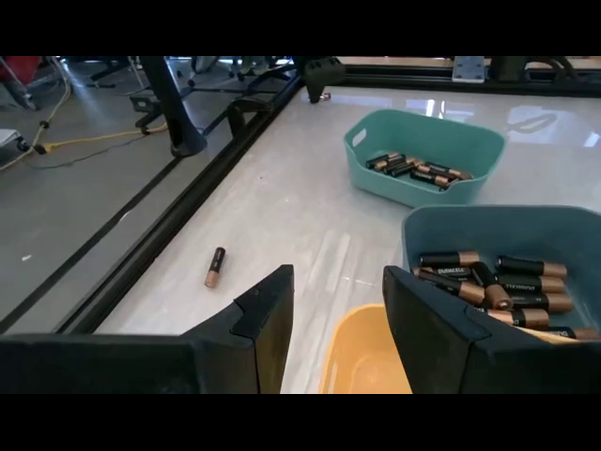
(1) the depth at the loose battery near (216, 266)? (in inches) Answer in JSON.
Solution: {"result_in": 11.7}
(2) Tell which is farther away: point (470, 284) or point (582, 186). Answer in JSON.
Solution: {"result": "point (582, 186)"}
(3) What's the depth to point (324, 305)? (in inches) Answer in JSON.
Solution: {"result_in": 10.6}
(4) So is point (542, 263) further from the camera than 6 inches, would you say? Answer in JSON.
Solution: {"result": true}
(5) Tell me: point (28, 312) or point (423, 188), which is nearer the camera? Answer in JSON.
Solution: {"result": "point (423, 188)"}
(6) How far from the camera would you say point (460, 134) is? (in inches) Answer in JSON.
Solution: {"result_in": 14.4}
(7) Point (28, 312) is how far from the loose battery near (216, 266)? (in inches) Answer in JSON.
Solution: {"result_in": 63.1}
